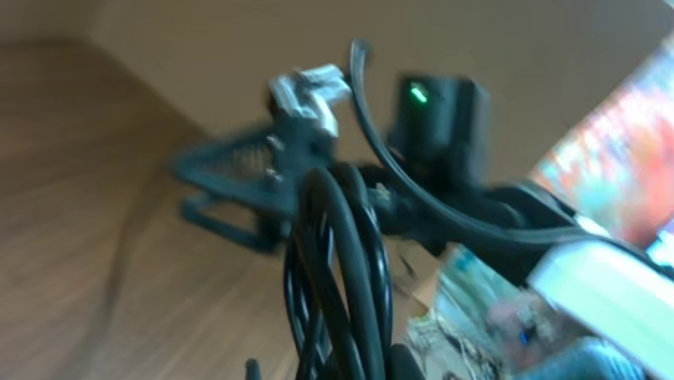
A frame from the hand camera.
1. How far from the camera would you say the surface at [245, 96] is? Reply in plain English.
In this image, the depth of the surface at [245, 96] is roughly 912 millimeters.
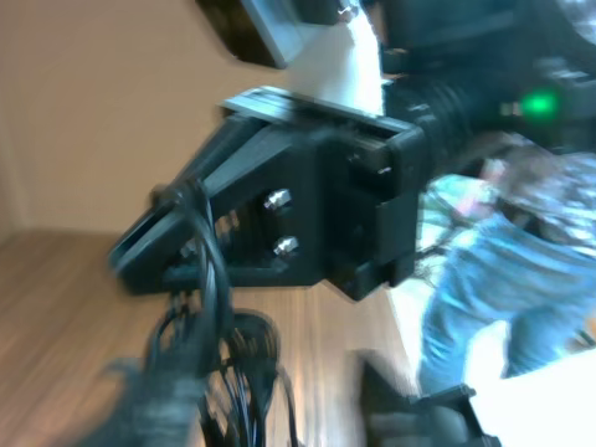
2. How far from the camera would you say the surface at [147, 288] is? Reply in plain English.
In this image, the depth of the surface at [147, 288] is roughly 136 millimeters.
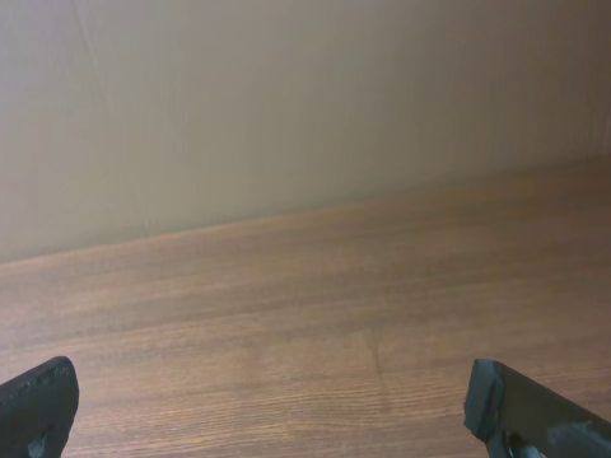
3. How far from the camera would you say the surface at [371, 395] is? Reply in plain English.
In this image, the depth of the surface at [371, 395] is roughly 316 millimeters.
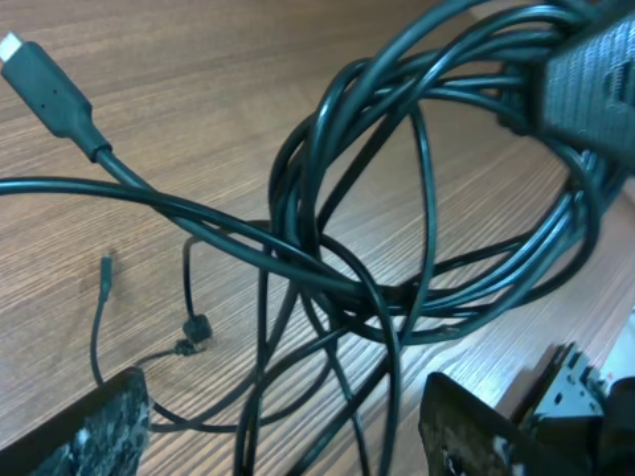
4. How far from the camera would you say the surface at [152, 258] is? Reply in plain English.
In this image, the depth of the surface at [152, 258] is roughly 365 millimeters.
